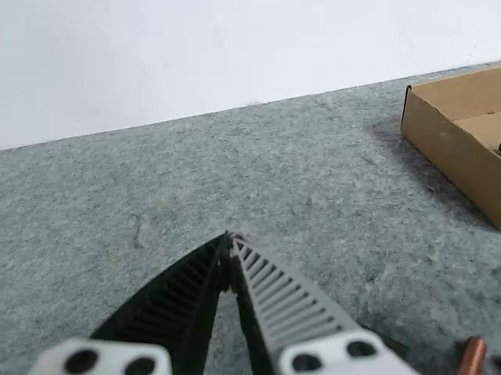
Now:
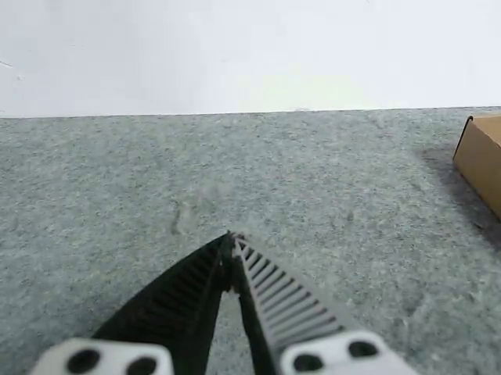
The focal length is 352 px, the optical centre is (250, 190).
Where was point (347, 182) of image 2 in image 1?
[303, 167]
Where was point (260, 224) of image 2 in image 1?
[222, 223]
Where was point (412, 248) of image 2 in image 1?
[370, 221]
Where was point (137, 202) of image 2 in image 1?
[96, 223]
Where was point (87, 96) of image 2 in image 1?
[33, 123]
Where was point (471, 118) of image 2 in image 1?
[410, 87]
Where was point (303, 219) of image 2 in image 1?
[263, 212]
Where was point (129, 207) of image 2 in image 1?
[89, 229]
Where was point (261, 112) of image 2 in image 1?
[214, 112]
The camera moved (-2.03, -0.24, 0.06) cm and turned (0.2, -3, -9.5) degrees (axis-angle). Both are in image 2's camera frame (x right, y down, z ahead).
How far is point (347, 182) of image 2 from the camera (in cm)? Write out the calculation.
In image 1: (303, 167)
Lens distortion: small
Without the rotation = (303, 167) rotated by (-0.2, 3, 9.5) degrees = (325, 179)
Parallax in x = 325 − 347 = -22 px
Pixels from centre = 325 − 250 = 75 px
Depth = (focal length × move right − pixels from centre × move ahead) ÷ parallax = (352 × (-2.03) − 75 × 0.06) ÷ (-22) = (-714.56 − 4.5) ÷ (-22) = -719.06 ÷ (-22) = 32.7 cm
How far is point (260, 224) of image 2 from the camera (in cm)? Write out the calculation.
In image 1: (222, 223)
Lens distortion: small
Without the rotation = (222, 223) rotated by (-0.2, 3, 9.5) degrees = (235, 221)
Parallax in x = 235 − 260 = -25 px
Pixels from centre = 235 − 250 = -15 px
Depth = (focal length × move right − pixels from centre × move ahead) ÷ parallax = (352 × (-2.03) − (-15) × 0.06) ÷ (-25) = (-714.56 − (-0.9)) ÷ (-25) = -713.66 ÷ (-25) = 28.5 cm
